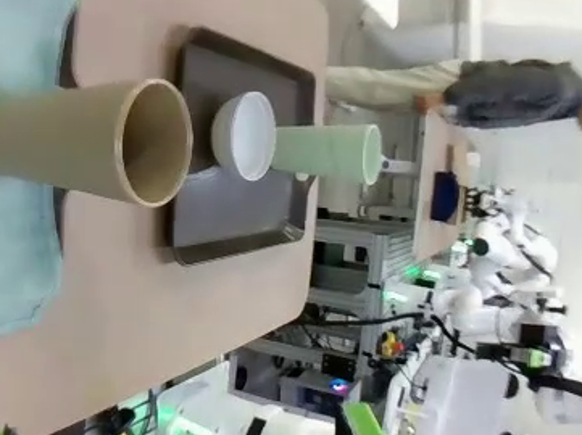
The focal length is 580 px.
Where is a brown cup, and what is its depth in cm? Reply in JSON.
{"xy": [87, 140], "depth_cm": 36.8}
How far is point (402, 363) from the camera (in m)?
2.613
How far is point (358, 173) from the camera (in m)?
0.810
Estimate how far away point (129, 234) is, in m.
0.642
